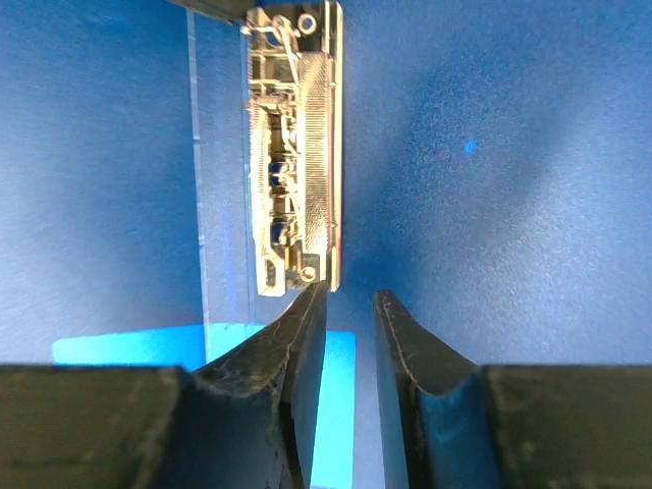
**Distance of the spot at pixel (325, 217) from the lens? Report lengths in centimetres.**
Somewhere near 16.1 centimetres.

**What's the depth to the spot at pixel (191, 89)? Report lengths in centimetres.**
I'd say 16.6 centimetres.

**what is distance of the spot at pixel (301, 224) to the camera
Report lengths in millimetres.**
About 163 millimetres from the camera.

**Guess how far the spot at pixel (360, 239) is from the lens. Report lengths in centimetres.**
That's 16.6 centimetres.

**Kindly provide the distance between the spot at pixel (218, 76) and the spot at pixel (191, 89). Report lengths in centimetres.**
My estimate is 1.2 centimetres.

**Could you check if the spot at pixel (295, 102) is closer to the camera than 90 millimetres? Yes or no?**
No.

